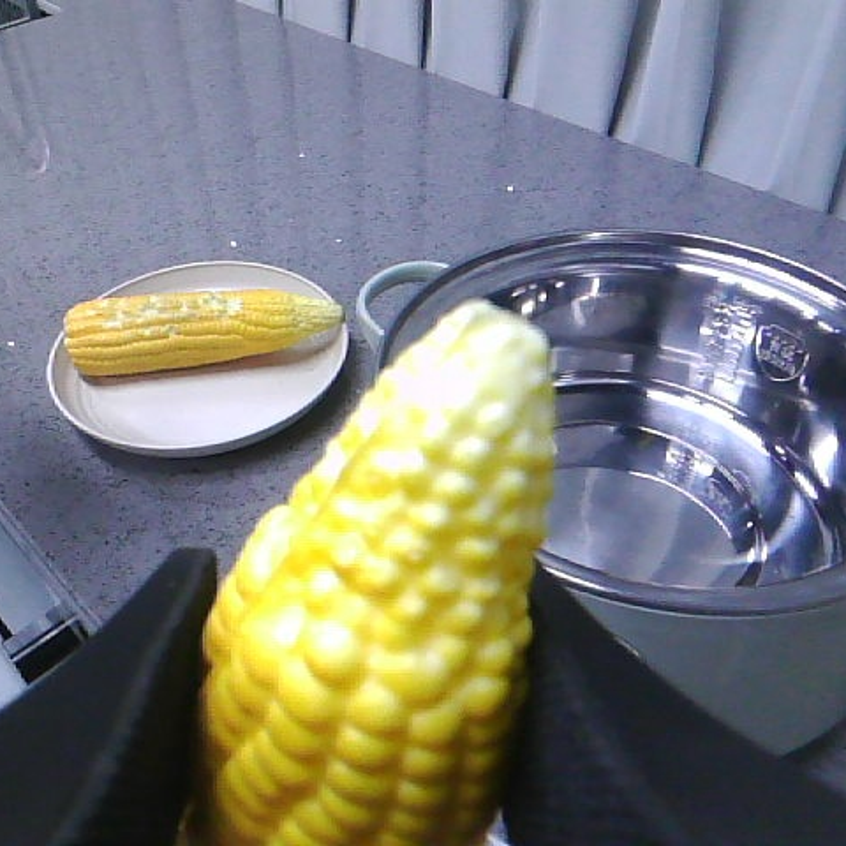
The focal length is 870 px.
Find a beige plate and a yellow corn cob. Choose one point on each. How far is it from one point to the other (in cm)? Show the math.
Beige plate: pixel (208, 409), depth ~ 55.6 cm
Yellow corn cob: pixel (369, 630), depth ~ 8.4 cm
Difference across the image ~ 9.6 cm
Depth difference = 55.6 - 8.4 = 47.2 cm
Straight-line distance = sqrt(difference across the image**2 + depth difference**2) = sqrt(9.6**2 + 47.2**2) = 48.2 cm
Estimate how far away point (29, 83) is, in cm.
100.6
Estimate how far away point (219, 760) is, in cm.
9.3
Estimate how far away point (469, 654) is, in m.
0.09
